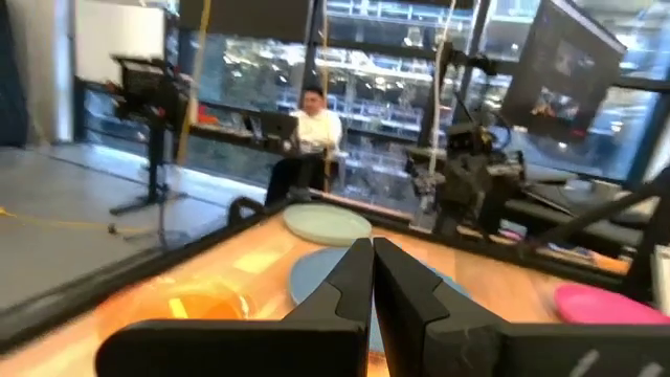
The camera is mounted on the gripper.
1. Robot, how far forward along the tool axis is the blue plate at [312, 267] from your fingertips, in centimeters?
33.5
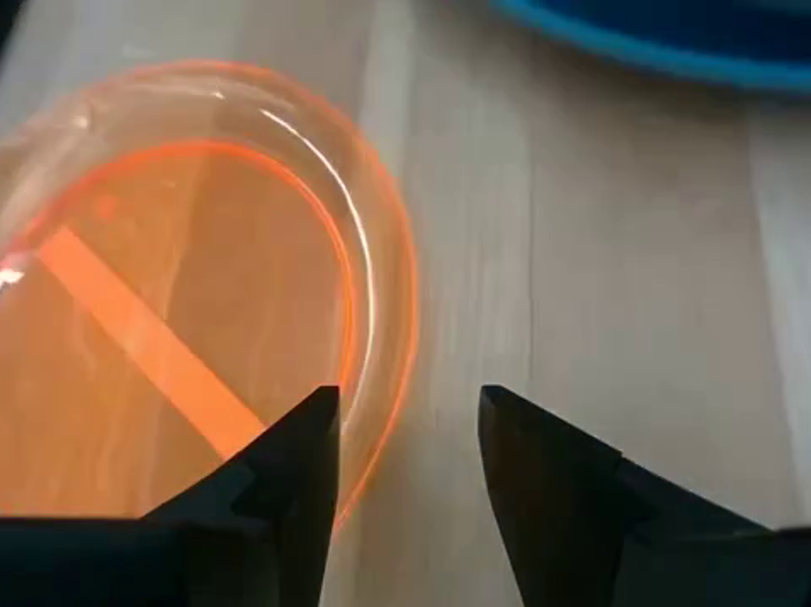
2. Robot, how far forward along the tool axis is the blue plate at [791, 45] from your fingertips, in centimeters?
2.8
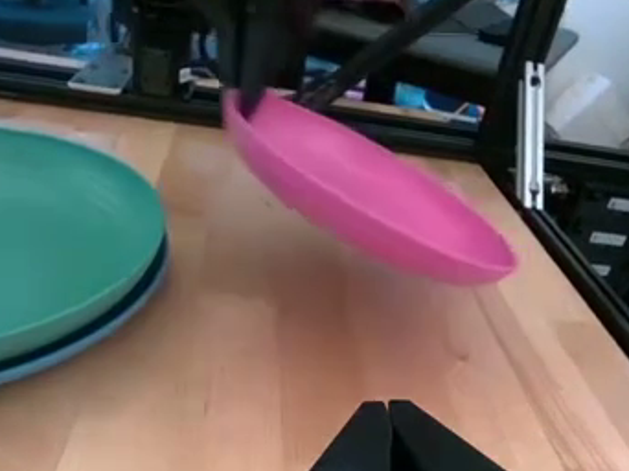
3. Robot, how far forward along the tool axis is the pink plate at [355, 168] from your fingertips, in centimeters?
30.9
